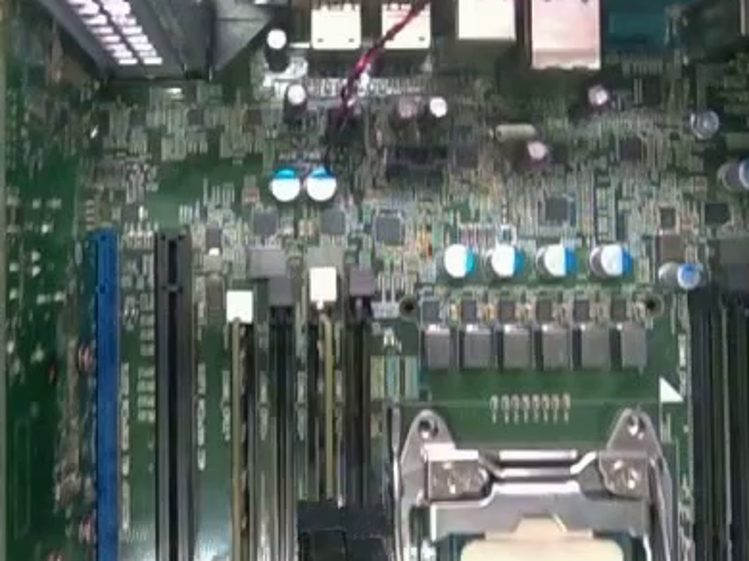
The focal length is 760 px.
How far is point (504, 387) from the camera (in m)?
0.21
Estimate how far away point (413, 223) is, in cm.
20.8
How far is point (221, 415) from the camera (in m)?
0.21
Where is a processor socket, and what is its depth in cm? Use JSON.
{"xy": [544, 531], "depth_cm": 19.8}
